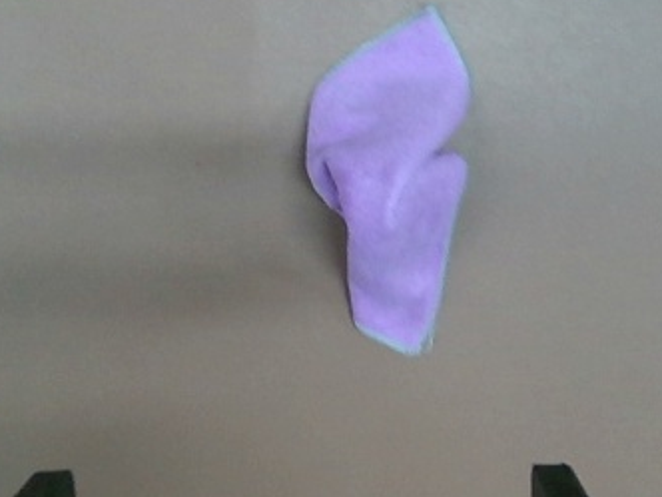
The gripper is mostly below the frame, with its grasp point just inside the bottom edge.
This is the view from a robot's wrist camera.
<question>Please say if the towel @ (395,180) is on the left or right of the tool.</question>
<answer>Right</answer>
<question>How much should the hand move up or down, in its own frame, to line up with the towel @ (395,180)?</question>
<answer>Up by 3.6 centimeters</answer>
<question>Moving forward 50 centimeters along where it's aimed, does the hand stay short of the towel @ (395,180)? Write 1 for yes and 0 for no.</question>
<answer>0</answer>
